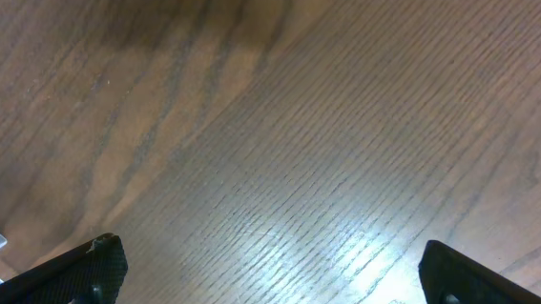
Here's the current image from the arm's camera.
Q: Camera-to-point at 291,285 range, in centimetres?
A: 21.7 cm.
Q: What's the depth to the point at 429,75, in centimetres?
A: 18.9 cm.
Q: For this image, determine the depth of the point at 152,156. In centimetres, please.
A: 19.7 cm.
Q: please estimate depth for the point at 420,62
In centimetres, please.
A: 18.7 cm.
